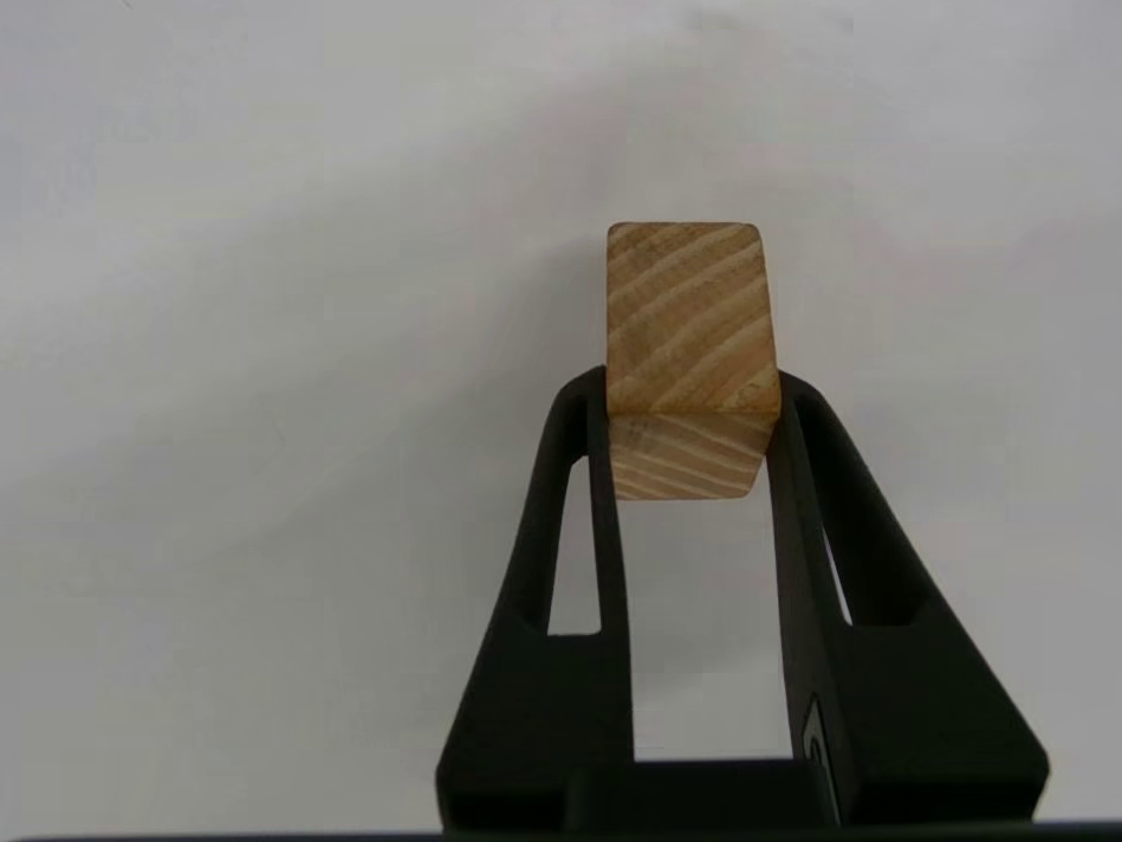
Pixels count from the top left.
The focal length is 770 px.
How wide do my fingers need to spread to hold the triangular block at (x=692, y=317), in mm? About 26 mm.
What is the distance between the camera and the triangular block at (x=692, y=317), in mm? About 120 mm.
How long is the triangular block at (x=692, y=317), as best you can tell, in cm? About 4.8 cm.
